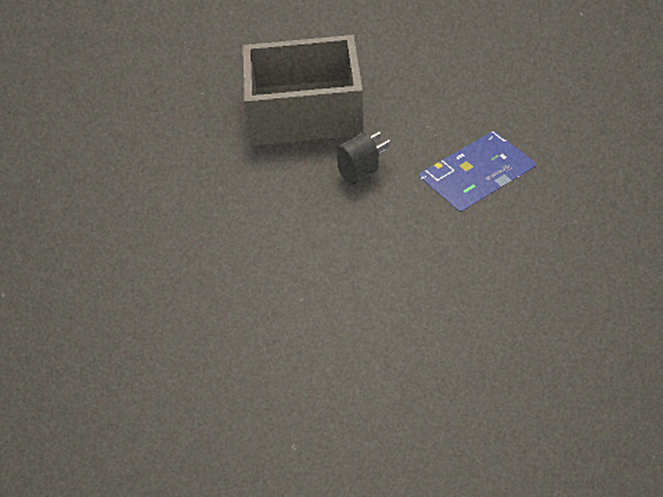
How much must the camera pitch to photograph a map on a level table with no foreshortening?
40 degrees

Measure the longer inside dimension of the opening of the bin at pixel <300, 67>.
9 centimeters

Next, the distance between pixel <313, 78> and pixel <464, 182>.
18 centimeters

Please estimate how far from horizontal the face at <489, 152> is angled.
0 degrees

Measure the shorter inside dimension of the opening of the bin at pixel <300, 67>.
6 centimeters

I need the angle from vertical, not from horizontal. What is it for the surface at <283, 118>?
0 degrees

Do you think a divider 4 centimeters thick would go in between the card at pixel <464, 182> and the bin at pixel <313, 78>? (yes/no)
Yes

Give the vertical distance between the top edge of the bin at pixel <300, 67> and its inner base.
4 centimeters

